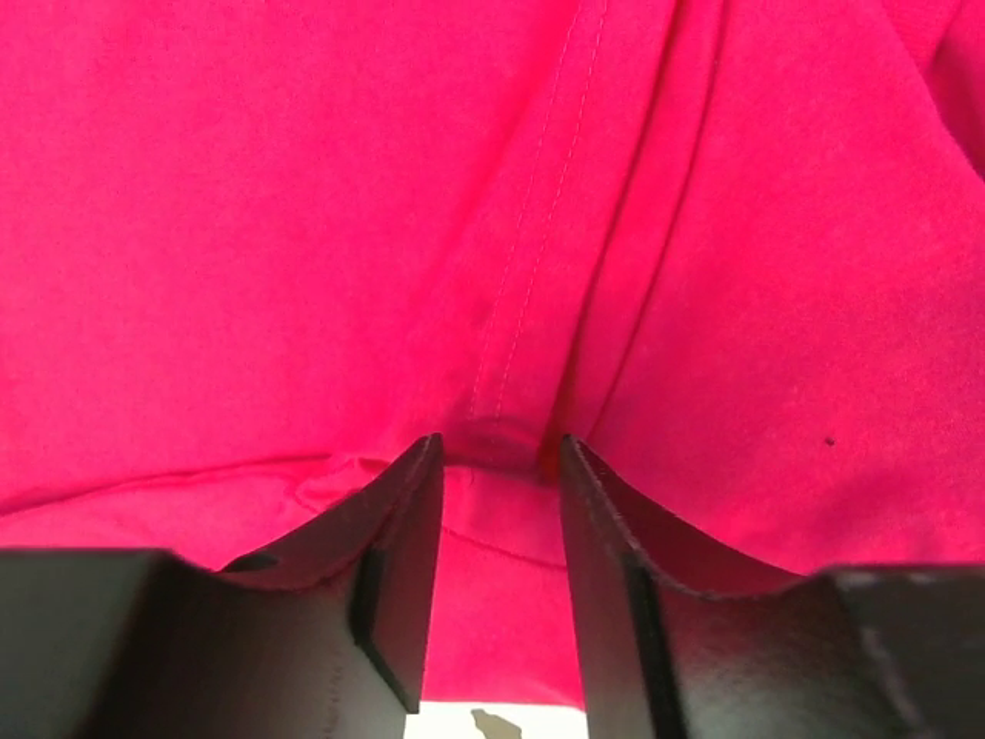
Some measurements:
**Question:** State the distance between the gripper fingertips and the cloth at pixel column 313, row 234. (in cm)
**Answer:** The cloth is 7.8 cm away.

